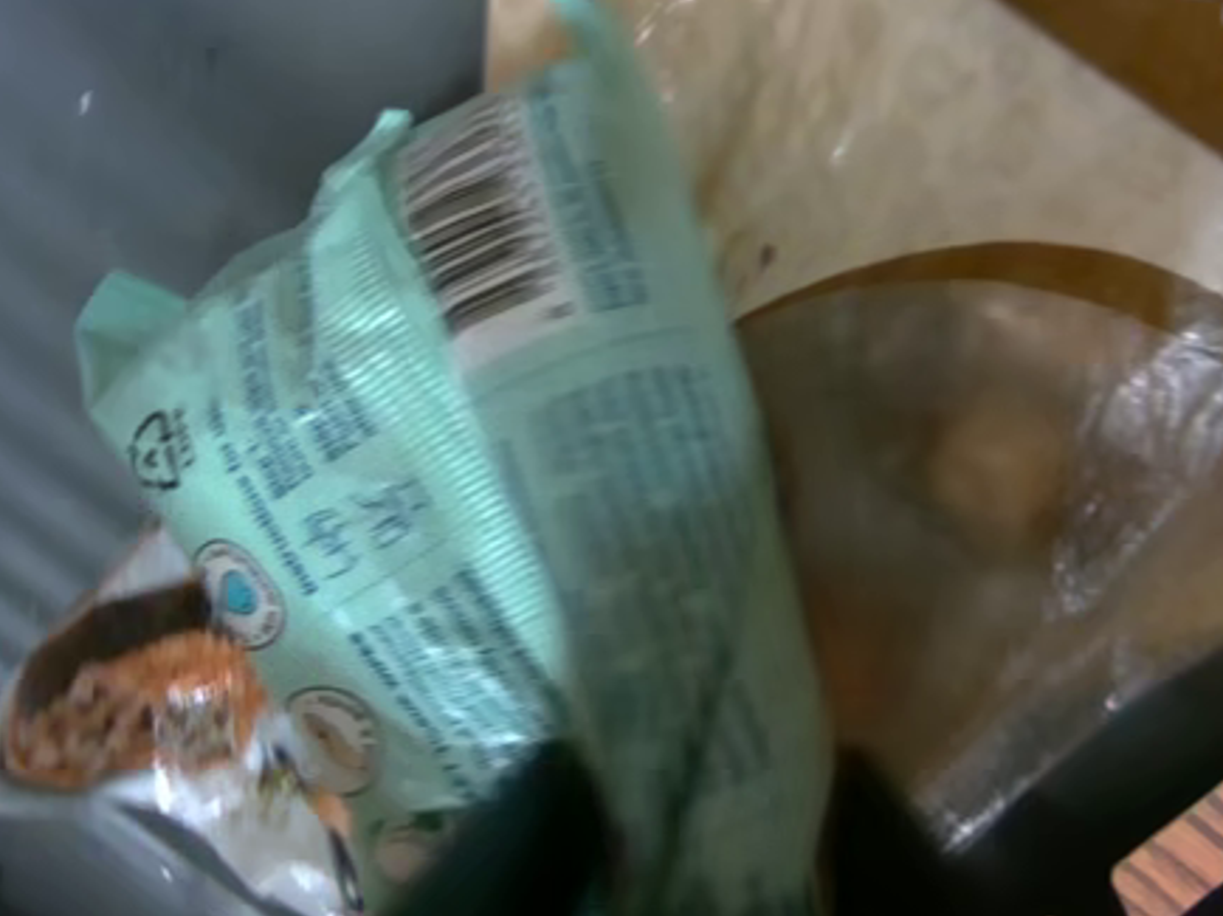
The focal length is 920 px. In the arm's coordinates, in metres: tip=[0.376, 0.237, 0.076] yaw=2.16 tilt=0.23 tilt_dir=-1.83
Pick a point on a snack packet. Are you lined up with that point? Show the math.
Snack packet: pixel (539, 525)
Going straight down, the gripper lands at: (672, 790)
Gap right in the picture ≈ -0.011 m
Gap up in the picture ≈ 0.032 m
Picture right, in the arm's axes = (cos(yaw), sin(yaw)) = (cos(2.16), sin(2.16)) = (-0.556, 0.831)
Picture up, in the arm's axes = (-sin(yaw), cos(yaw)) = (-0.831, -0.556)
Move = gap right · picture right + gap up · picture up = -0.011 · (-0.556, 0.831) + 0.032 · (-0.831, -0.556) = (-0.020, -0.027) m
New position = tip + move = (0.376, 0.237) + (-0.020, -0.027) = (0.356, 0.210) m
Length of the move = √((-0.020)² + (-0.027)²) = 0.034 m
Lined up (within 0.02 m)? 0.034 ≥ 0.02, so no
